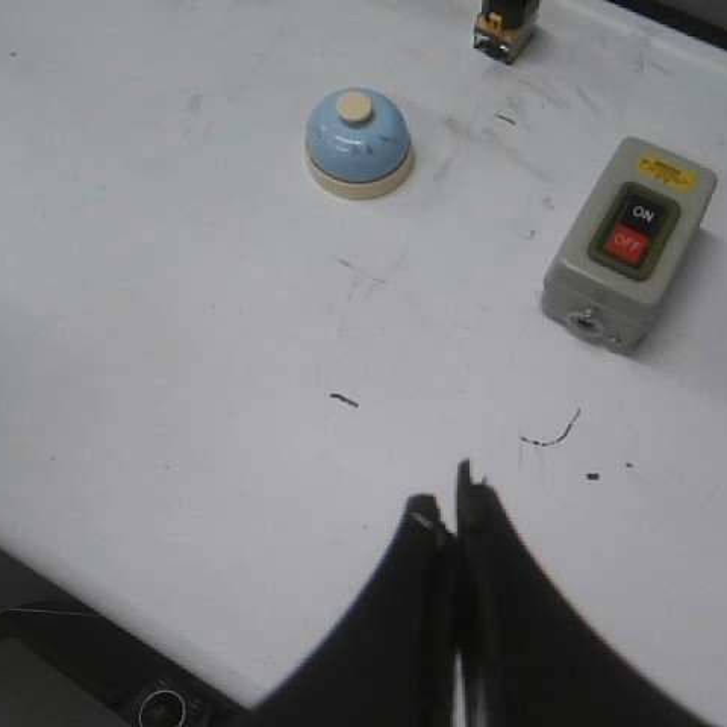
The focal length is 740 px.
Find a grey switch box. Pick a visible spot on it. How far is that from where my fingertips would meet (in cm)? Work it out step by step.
Where the fingertips would meet: pixel (459, 550), depth ≈ 11.7 cm
Grey switch box: pixel (612, 271), depth ≈ 36.2 cm
Ahead = object depth - fingertip depth = 36.2 - 11.7 = 24.5 cm
Right of the fingertips ≈ 8.0 cm
Down from the fingertips ≈ -6.8 cm
Straight-line distance = sqrt(ahead^2 + right^2 + down^2) = sqrt(24.5^2 + 8.0^2 + (-6.8)^2) = 26.7 cm
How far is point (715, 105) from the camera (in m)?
0.48
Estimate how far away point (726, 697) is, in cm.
32.9
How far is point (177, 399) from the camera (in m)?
0.37
